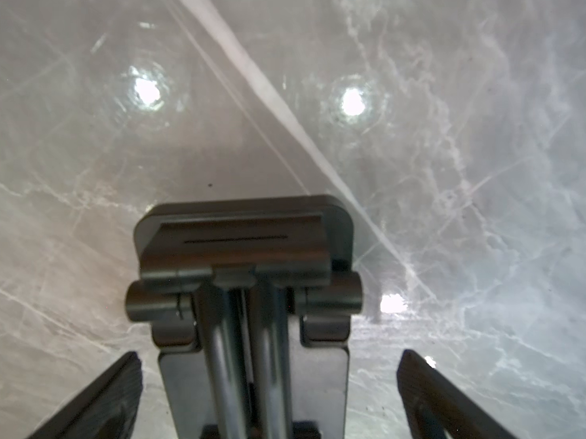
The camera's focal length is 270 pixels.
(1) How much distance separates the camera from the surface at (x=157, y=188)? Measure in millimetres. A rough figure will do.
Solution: About 84 millimetres.
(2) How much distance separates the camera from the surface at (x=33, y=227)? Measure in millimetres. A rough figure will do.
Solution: About 85 millimetres.
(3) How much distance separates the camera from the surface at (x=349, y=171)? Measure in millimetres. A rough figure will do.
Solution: About 86 millimetres.
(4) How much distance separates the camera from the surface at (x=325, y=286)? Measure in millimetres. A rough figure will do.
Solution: About 79 millimetres.
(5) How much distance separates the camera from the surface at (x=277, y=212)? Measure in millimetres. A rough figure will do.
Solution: About 82 millimetres.
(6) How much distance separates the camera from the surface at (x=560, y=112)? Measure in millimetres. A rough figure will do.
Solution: About 85 millimetres.
